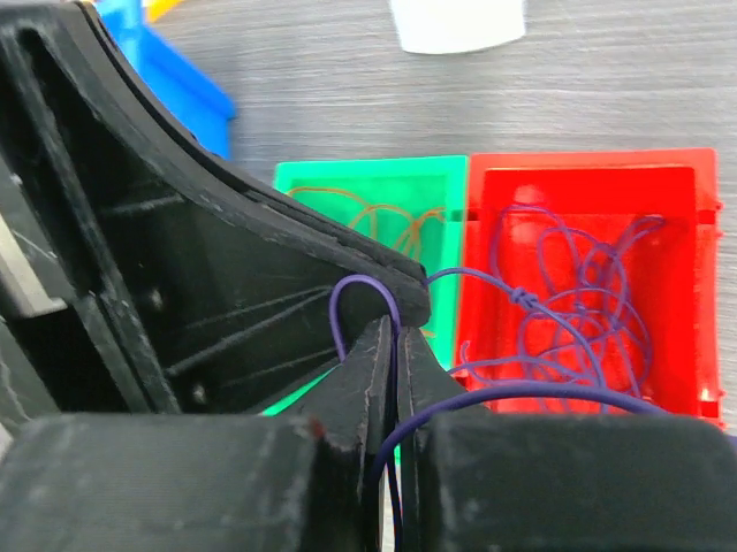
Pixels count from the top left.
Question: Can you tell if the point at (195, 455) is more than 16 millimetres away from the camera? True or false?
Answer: True

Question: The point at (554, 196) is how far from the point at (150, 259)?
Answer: 24.1 centimetres

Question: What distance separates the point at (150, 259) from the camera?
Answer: 11.1 centimetres

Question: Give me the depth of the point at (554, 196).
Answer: 28.9 centimetres

